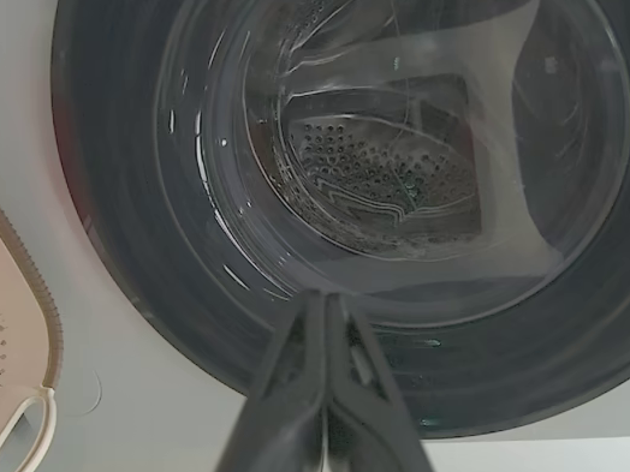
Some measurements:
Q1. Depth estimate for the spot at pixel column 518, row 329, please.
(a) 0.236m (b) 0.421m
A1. b

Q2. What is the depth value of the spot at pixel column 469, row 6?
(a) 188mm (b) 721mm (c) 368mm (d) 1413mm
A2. c

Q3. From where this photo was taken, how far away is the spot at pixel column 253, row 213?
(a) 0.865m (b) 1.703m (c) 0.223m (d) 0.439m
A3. d

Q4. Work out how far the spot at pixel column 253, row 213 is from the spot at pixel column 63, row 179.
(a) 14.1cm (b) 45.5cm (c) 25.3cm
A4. a

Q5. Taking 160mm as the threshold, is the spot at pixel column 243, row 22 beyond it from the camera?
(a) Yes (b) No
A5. a

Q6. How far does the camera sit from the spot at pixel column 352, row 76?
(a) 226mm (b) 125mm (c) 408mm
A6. c

